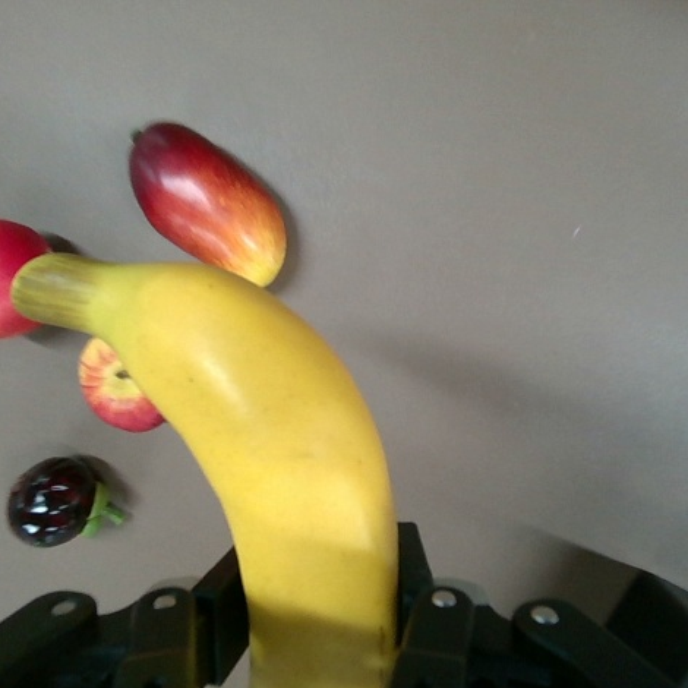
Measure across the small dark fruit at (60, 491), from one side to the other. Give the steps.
Physical size ≈ 5.7 cm
Opposite edges: (52, 458), (73, 539)
Apparent size = sqrt((73 - 52)^2 + (539 - 458)^2) = 84 px
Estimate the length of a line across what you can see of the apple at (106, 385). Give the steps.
Physical size ≈ 6.0 cm
Opposite edges: (82, 351), (139, 431)
Apparent size = sqrt((139 - 82)^2 + (431 - 351)^2) = 98 px
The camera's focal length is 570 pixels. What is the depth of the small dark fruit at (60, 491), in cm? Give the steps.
Distance = focal length * physical size / apparent size = 570 * 5.7 / 84 = 38.7 cm
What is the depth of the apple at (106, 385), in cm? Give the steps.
Distance = focal length * physical size / apparent size = 570 * 6.0 / 98 = 34.9 cm
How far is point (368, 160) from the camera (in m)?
0.38
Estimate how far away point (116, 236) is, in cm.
39.8
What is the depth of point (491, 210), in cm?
38.0
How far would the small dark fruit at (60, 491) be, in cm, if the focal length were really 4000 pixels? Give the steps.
Distance = focal length * physical size / apparent size = 4000 * 5.7 / 84 = 271.4 cm
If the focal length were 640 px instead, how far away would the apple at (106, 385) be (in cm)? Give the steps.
Distance = focal length * physical size / apparent size = 640 * 6.0 / 98 = 39.2 cm
